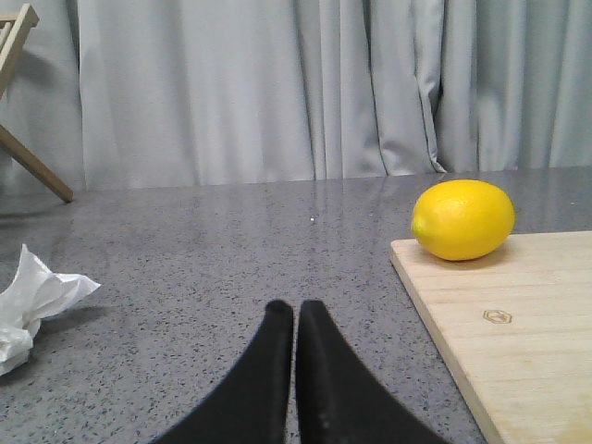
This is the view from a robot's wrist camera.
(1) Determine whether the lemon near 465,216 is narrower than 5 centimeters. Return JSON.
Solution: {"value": false}
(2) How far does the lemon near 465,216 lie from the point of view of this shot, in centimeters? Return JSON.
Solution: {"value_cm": 34.3}
